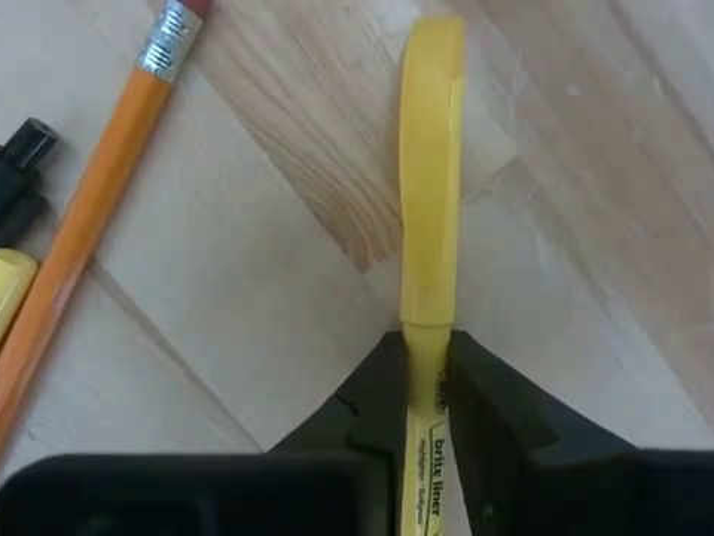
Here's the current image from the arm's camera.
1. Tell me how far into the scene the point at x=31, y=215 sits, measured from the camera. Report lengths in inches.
3.8
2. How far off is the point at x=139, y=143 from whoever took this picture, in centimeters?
9.4
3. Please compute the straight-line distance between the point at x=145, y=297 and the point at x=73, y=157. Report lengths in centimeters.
3.1
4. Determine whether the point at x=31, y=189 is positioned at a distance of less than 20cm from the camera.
Yep.
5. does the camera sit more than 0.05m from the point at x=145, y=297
Yep.
